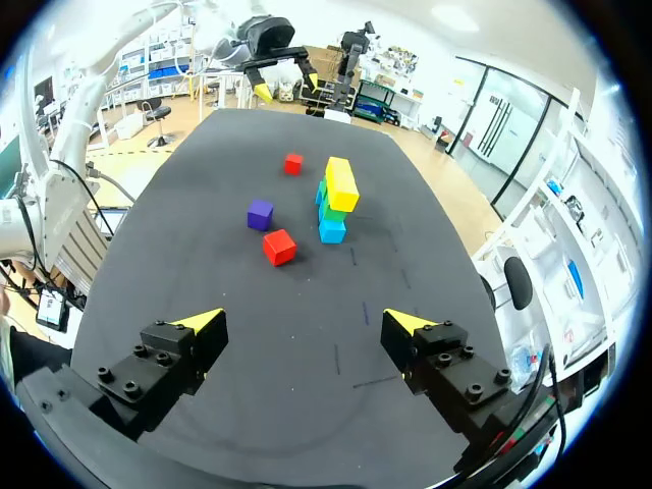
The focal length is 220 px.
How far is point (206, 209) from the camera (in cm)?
31.4
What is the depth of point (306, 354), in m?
0.21
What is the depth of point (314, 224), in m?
0.34
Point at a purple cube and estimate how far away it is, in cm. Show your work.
Location: (259, 216)
Endpoints: (256, 229), (262, 200)
Apparent size = √((262 − 256)² + (229 − 200)²) = 30 px
Real size ≈ 4.3 cm
Depth = focal length × real size ÷ apparent size = 220 × 4.3 ÷ 30 = 31.5 cm
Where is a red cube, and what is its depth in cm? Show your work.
Location: (279, 247)
Endpoints: (272, 232), (287, 262)
Apparent size = √((287 − 272)² + (262 − 232)²) = 34 px
Real size ≈ 4.3 cm
Depth = focal length × real size ÷ apparent size = 220 × 4.3 ÷ 34 = 27.8 cm
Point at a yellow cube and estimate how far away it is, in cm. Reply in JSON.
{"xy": [340, 182], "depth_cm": 27.4}
